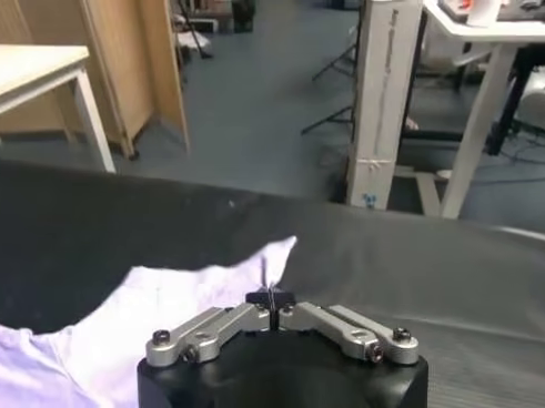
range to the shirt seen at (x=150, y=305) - 28.0 cm
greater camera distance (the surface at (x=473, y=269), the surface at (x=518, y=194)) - The surface at (x=518, y=194)
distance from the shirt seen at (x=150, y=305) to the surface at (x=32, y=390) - 9.1 cm
